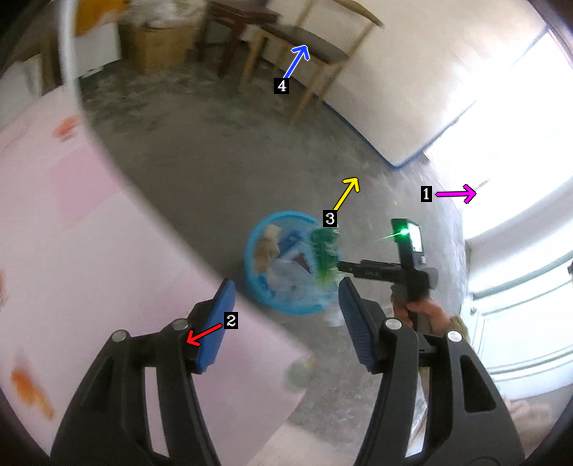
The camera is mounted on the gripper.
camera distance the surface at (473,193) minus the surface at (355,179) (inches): 34
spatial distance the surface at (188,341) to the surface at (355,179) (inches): 43
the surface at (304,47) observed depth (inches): 27
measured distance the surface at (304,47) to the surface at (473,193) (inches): 98
